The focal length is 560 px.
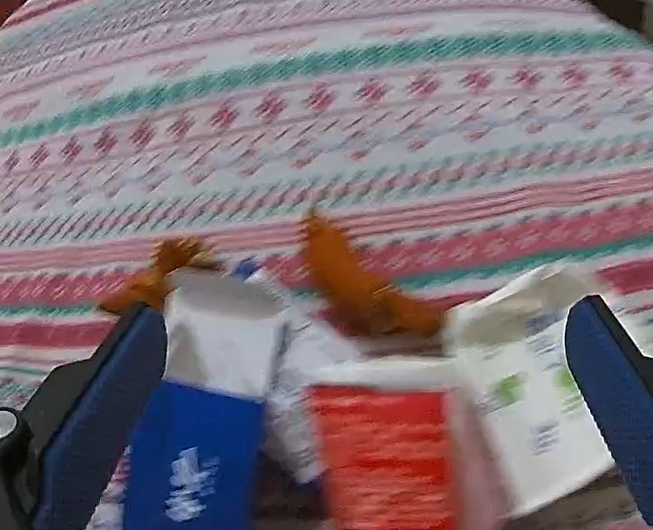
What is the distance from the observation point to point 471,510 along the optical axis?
15.9 centimetres

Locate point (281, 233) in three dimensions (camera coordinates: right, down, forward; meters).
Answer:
(-0.022, -0.015, 0.275)

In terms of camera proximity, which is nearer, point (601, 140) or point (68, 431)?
point (68, 431)

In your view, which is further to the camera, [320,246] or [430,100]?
[430,100]

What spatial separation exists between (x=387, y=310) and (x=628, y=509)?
128mm

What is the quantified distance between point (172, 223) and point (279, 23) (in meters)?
0.148

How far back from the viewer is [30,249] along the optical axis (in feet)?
1.030

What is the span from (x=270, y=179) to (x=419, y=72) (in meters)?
0.100

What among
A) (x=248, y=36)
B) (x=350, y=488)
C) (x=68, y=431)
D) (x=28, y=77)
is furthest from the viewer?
(x=28, y=77)

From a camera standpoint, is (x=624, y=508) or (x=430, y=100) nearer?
(x=624, y=508)

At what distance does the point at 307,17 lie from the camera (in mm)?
332

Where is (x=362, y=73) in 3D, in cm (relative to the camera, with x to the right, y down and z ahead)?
(1.9, -10.6, 29.9)

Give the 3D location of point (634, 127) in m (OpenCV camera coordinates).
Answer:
(0.157, -0.065, 0.249)

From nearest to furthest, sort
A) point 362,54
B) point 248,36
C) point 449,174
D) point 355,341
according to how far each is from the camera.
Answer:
1. point 355,341
2. point 449,174
3. point 362,54
4. point 248,36

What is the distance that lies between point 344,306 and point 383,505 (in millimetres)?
97

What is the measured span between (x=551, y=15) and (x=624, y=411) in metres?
0.296

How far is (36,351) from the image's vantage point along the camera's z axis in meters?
0.280

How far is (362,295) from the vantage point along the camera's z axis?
0.229m

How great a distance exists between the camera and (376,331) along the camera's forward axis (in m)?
0.237

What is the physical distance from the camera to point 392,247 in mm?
256

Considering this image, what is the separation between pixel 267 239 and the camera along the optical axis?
275 millimetres

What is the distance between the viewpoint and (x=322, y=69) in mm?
305

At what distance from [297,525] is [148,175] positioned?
0.208 meters
